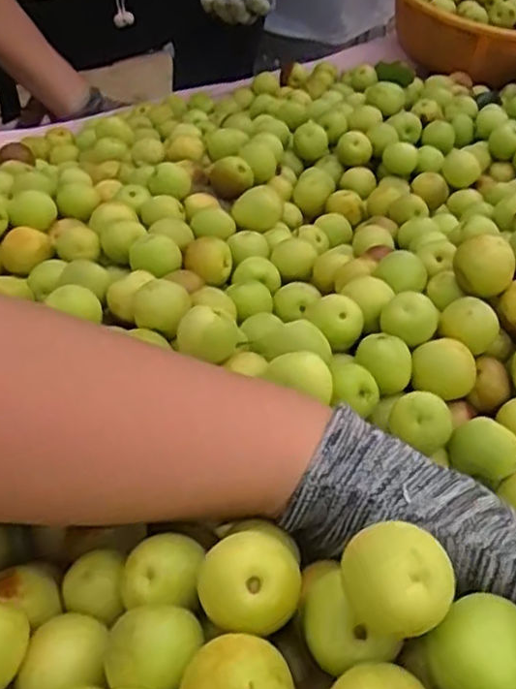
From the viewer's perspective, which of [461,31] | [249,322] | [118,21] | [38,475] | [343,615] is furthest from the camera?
[118,21]

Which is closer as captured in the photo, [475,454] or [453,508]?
[453,508]

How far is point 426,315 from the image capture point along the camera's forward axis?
1.235ft

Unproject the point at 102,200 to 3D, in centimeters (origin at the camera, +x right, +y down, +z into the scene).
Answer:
(-11.6, -10.9, 52.9)

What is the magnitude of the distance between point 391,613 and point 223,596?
0.189 ft

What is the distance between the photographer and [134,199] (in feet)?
1.736

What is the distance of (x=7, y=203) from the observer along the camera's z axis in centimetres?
51.2

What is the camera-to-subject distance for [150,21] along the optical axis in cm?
87.4

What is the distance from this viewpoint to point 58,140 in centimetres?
70.7

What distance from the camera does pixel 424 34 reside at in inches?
31.20

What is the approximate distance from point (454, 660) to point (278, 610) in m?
0.056

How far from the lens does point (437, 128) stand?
0.645 m

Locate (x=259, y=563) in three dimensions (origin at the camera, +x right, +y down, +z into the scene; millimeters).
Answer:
(1, 69, 225)

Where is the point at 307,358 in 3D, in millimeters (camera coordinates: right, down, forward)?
(24, 6, 336)

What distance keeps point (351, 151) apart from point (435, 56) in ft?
0.938

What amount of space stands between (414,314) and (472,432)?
7.0 cm

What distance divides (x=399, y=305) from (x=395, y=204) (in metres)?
0.185

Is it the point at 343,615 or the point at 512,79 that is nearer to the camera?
the point at 343,615

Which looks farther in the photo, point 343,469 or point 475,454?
point 475,454

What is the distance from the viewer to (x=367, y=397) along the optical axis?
34.7cm

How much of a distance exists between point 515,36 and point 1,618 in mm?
803

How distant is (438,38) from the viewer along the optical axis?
0.791 m

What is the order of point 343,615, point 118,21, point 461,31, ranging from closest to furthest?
point 343,615 → point 461,31 → point 118,21
